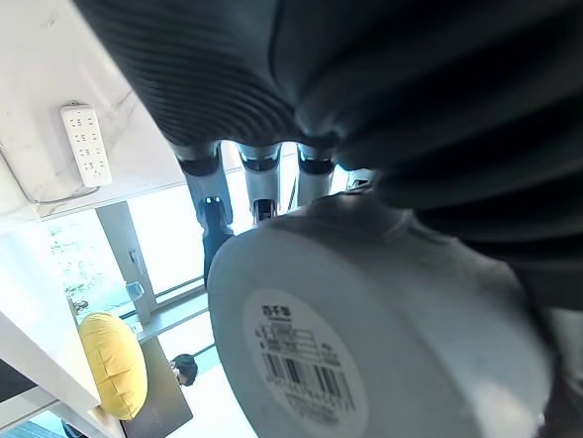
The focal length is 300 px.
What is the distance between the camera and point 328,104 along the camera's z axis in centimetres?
6.2

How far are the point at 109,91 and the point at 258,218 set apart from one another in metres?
0.797

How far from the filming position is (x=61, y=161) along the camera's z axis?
798mm

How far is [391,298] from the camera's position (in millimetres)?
65

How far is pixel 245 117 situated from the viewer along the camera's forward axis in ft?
0.273

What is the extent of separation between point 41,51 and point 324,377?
0.833 meters

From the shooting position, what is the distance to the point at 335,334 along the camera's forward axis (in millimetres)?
75

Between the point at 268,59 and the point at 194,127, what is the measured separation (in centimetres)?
3.3

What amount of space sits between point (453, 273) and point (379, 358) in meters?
0.026

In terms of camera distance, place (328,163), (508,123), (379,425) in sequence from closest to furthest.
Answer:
(508,123) → (379,425) → (328,163)

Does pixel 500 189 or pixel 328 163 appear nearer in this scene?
pixel 500 189

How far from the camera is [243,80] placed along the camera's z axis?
7.2 centimetres

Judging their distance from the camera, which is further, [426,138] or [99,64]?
[99,64]

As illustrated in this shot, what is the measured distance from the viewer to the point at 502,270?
0.223 feet

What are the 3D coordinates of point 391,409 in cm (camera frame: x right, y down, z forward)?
(2.3, 4.5, 6.9)

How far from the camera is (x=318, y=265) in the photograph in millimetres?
73

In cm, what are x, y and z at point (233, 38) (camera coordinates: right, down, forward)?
(-1.2, -3.7, 6.2)

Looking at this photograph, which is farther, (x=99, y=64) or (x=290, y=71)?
(x=99, y=64)

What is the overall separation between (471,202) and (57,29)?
0.831m

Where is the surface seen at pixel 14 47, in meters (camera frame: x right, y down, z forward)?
(-0.534, -0.331, 0.587)

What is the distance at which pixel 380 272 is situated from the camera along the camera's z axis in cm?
6.6

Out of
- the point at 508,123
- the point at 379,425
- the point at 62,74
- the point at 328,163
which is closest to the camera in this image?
the point at 508,123
